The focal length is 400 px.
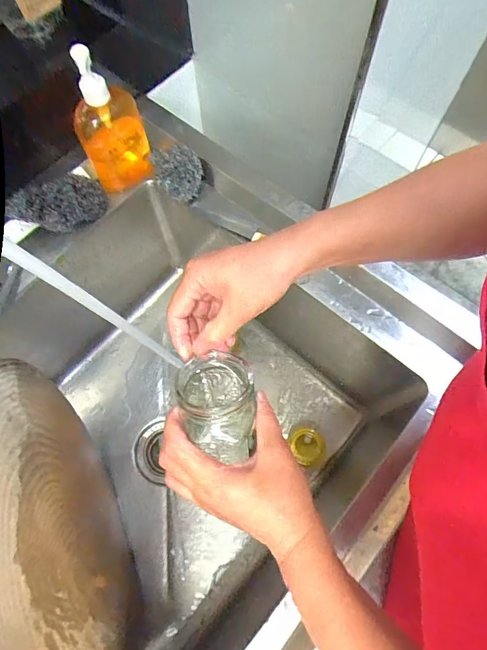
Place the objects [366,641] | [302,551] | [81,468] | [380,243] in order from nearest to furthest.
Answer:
[366,641], [302,551], [380,243], [81,468]

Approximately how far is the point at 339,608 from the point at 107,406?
602 mm

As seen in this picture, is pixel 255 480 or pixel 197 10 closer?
pixel 255 480

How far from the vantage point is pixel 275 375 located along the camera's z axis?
78.1cm

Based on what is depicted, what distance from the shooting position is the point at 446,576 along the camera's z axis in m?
0.189

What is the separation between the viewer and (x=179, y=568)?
671 mm

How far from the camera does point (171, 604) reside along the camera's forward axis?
64.7 centimetres

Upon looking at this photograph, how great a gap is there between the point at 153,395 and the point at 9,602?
45.8cm

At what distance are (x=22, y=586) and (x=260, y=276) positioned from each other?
356 mm

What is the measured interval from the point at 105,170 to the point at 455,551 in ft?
1.943

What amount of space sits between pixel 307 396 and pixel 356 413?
9.3 cm

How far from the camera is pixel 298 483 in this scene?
0.306 m

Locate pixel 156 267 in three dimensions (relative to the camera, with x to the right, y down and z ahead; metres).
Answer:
(-0.178, -0.118, 0.820)

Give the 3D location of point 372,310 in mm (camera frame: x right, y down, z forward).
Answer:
(169, -19, 525)

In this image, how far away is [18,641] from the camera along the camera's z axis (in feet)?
1.097

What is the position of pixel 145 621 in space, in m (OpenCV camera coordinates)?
(-0.154, 0.466, 0.630)

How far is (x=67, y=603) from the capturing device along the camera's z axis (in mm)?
434

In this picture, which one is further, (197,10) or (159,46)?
(159,46)

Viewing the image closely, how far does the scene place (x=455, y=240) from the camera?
0.313 m

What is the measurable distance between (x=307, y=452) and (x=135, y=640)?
39.4 centimetres

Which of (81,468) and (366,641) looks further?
(81,468)

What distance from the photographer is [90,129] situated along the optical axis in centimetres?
53.3

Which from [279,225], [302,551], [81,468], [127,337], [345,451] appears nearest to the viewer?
[302,551]
